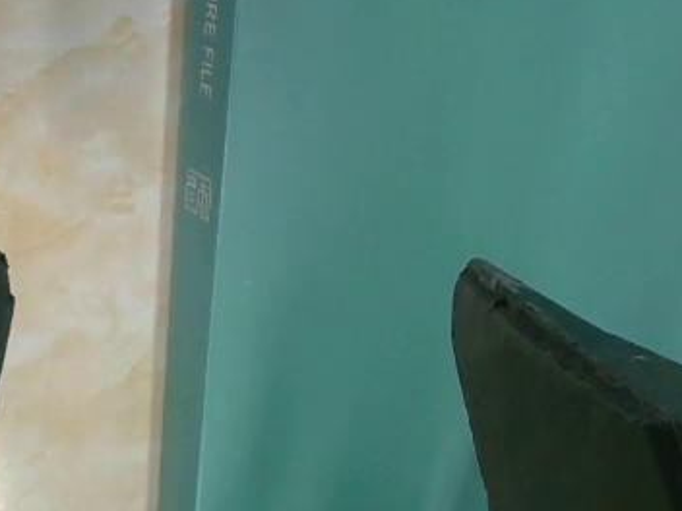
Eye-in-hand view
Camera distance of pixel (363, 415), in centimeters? 30.5
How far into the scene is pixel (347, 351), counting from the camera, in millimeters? 287
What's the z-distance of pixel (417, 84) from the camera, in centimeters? 25.5
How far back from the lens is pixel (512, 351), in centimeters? 12.3
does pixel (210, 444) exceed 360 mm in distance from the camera no
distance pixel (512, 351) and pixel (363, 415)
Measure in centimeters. 18.8
